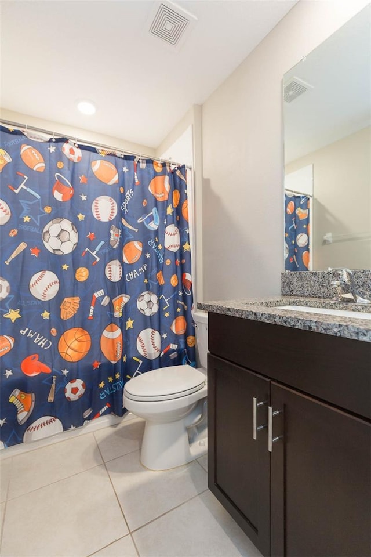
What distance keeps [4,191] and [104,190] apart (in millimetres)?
536

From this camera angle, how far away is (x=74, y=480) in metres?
1.19

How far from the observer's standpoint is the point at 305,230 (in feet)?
3.95

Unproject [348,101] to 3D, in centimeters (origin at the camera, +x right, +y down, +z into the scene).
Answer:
(69, -75, 103)

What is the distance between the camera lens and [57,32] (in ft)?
4.30

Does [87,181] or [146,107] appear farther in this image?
[146,107]

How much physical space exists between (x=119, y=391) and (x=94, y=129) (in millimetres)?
2169

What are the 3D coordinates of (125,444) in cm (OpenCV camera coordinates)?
(-36, 99, 146)

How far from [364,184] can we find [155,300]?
132 cm

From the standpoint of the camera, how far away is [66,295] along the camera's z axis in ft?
4.86

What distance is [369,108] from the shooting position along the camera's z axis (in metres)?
0.96

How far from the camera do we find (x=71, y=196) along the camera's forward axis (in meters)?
1.50

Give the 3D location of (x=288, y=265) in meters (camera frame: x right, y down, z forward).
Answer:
(0.53, -0.07, 1.25)

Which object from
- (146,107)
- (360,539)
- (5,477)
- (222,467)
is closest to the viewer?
(360,539)

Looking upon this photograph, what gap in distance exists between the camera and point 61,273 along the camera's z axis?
1.47 m

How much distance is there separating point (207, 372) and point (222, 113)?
168cm

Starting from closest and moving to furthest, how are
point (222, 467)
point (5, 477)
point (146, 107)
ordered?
point (222, 467) < point (5, 477) < point (146, 107)

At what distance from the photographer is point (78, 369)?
1.51m

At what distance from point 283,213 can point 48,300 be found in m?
1.42

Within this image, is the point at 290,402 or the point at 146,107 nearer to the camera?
the point at 290,402

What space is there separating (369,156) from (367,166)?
0.04 metres

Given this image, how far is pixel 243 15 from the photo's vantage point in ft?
4.08
